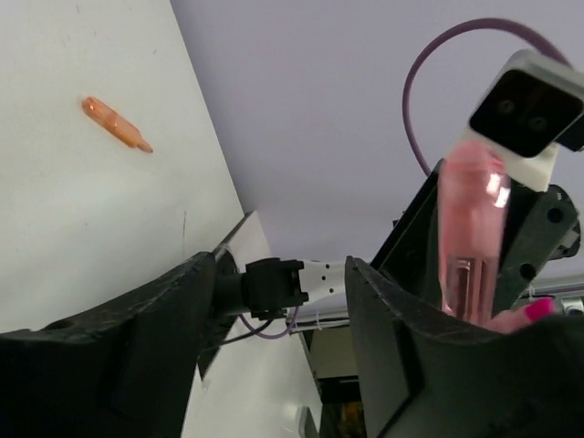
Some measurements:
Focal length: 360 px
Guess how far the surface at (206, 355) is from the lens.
around 20.9 in
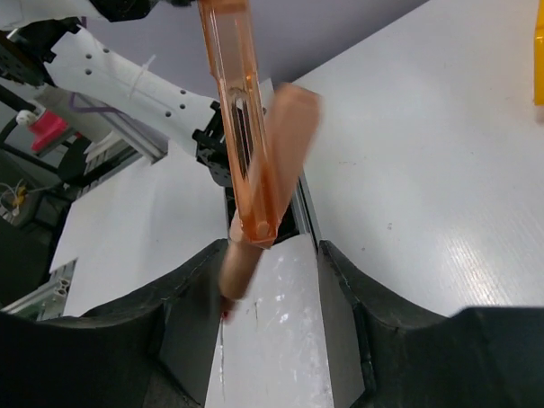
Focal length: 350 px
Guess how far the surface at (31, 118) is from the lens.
around 47.2 in
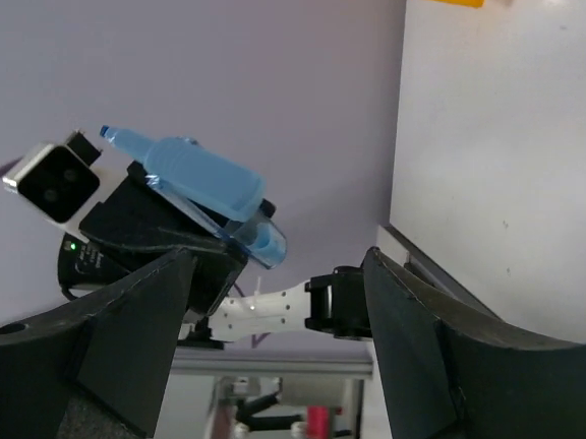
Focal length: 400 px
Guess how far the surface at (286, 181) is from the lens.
around 30.9 in
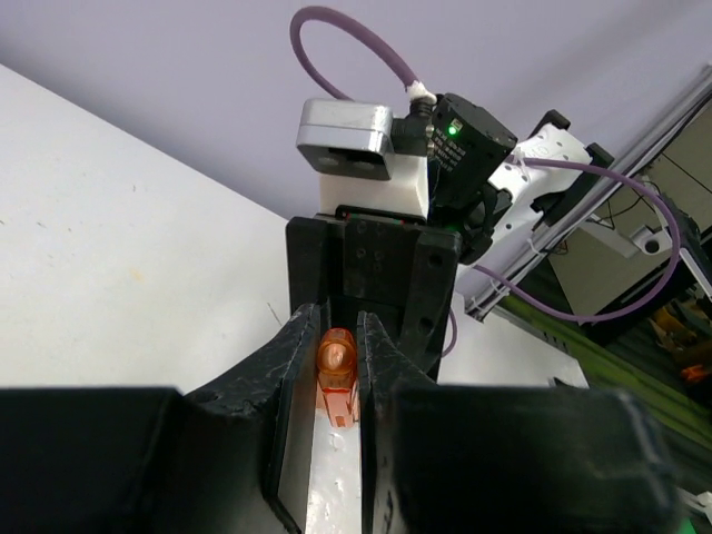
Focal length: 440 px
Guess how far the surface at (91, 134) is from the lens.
around 26.3 in
